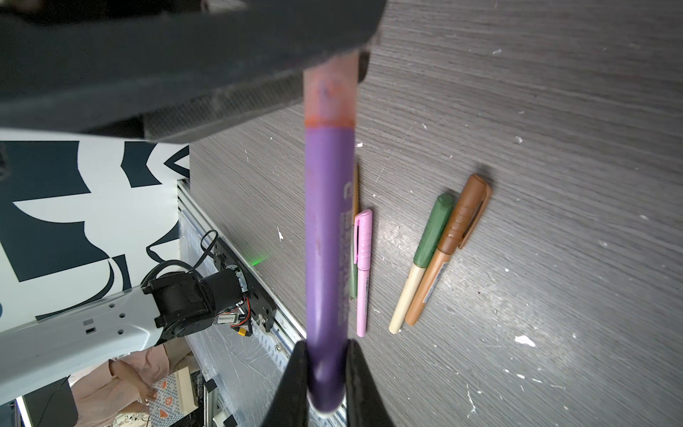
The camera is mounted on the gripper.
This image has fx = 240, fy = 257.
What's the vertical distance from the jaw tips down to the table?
14.2 cm.
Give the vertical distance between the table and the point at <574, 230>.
0.0 cm.
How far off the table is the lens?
20.1 cm.
